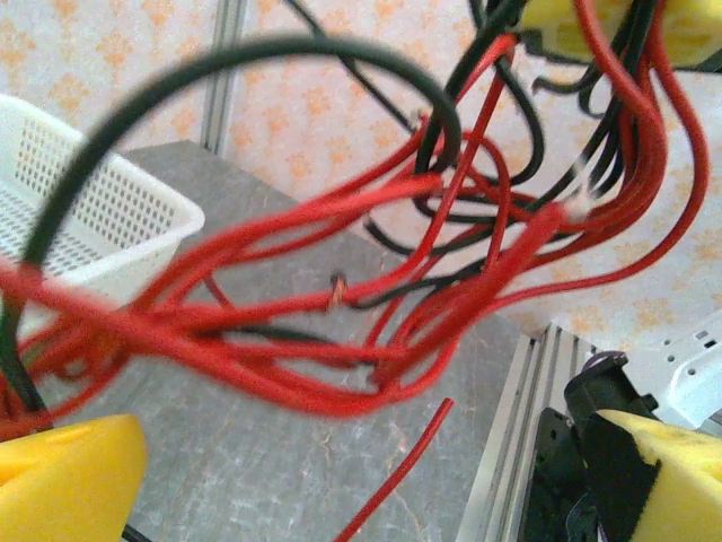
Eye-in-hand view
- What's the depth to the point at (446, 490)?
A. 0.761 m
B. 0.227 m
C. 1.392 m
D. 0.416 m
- D
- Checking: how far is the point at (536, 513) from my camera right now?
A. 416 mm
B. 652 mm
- A
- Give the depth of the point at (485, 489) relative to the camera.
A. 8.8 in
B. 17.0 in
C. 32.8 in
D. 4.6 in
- B
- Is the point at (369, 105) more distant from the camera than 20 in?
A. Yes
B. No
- A
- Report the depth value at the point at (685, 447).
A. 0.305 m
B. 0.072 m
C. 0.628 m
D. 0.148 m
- B
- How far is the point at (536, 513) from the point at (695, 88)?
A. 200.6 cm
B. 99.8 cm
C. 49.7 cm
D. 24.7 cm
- C
